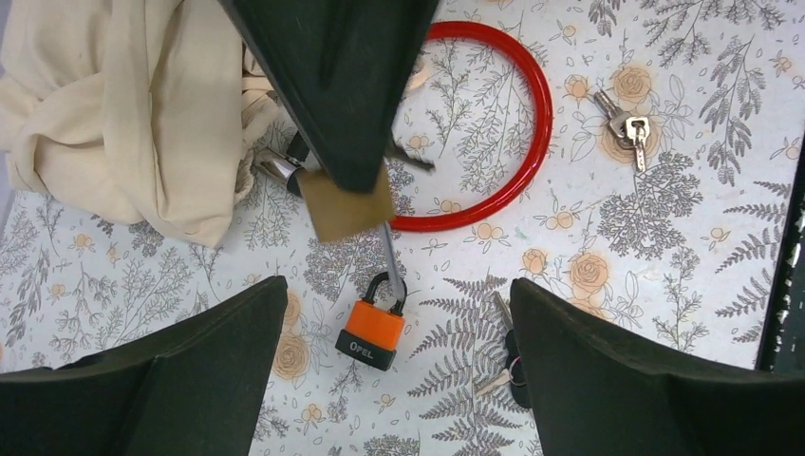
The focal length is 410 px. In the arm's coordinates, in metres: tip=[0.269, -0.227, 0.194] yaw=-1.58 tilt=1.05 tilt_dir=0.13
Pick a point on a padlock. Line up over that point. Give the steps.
Padlock: pixel (370, 334)
Where the gripper would land: (456, 290)
Gap right in the picture ≈ -0.065 m
Gap up in the picture ≈ -0.034 m
Picture right, in the arm's axes = (cos(yaw), sin(yaw)) = (cos(-1.58), sin(-1.58)) = (-0.009, -1.000)
Picture up, in the arm's axes = (-sin(yaw), cos(yaw)) = (1.000, -0.009)
Move = gap right × picture right + gap up × picture up = -0.065 × (-0.009, -1.000) + (-0.034) × (1.000, -0.009) = (-0.033, 0.065) m
New position = tip + move = (0.269, -0.227) + (-0.033, 0.065) = (0.236, -0.162) m
Length of the move = √((-0.033)² + 0.065²) = 0.073 m
Lined up before moving (within 0.02 m)? 0.073 ≥ 0.02, so no
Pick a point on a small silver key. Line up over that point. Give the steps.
Small silver key: pixel (638, 130)
Where the gripper would land: (456, 290)
Gap right in the picture ≈ 0.137 m
Gap up in the picture ≈ 0.115 m
Picture right, in the arm's axes = (cos(yaw), sin(yaw)) = (cos(-1.58), sin(-1.58)) = (-0.009, -1.000)
Picture up, in the arm's axes = (-sin(yaw), cos(yaw)) = (1.000, -0.009)
Move = gap right × picture right + gap up × picture up = 0.137 × (-0.009, -1.000) + 0.115 × (1.000, -0.009) = (0.114, -0.138) m
New position = tip + move = (0.269, -0.227) + (0.114, -0.138) = (0.383, -0.365) m
Length of the move = √(0.114² + (-0.138)²) = 0.179 m
Lined up before moving (within 0.02 m)? 0.179 ≥ 0.02, so no
